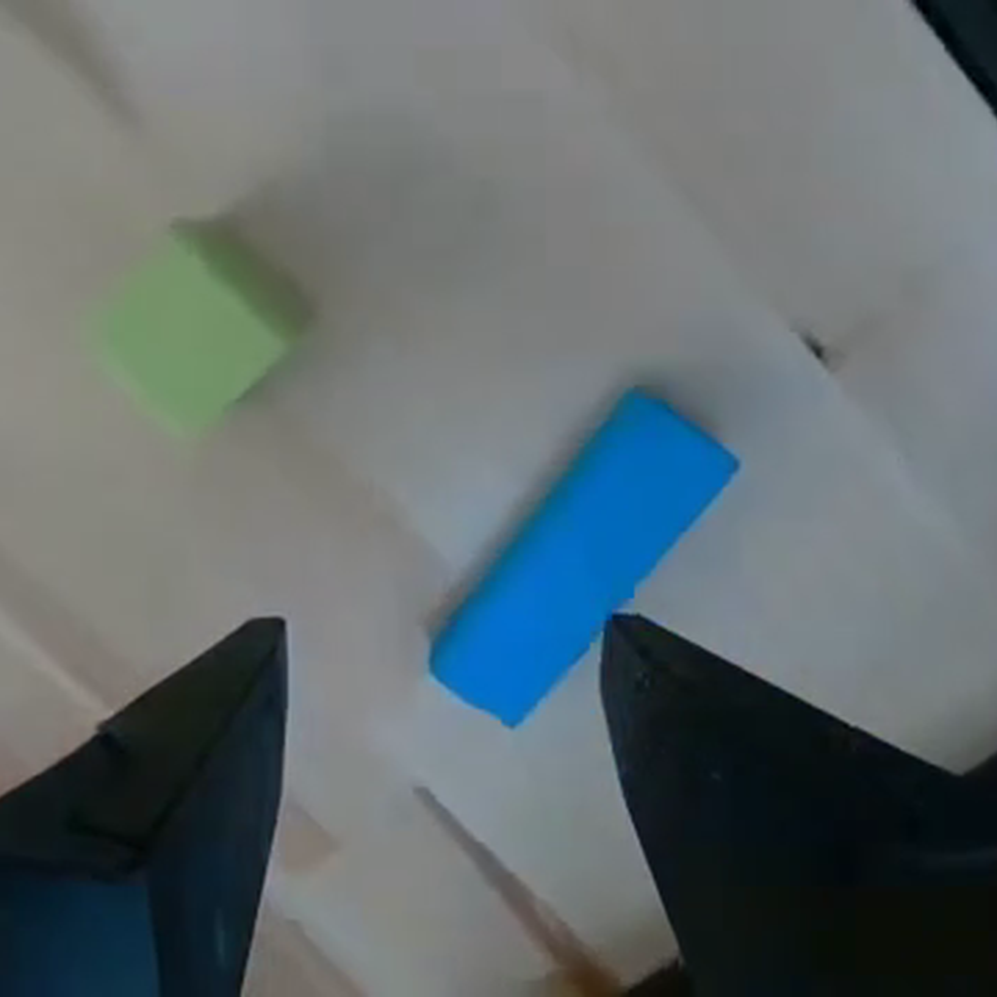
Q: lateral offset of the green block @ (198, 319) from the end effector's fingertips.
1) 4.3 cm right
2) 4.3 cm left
2)
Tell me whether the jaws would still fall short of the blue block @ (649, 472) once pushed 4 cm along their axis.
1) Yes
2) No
1)
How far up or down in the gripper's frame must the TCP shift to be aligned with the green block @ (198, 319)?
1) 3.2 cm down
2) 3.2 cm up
2)
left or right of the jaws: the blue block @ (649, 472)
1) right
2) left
1)
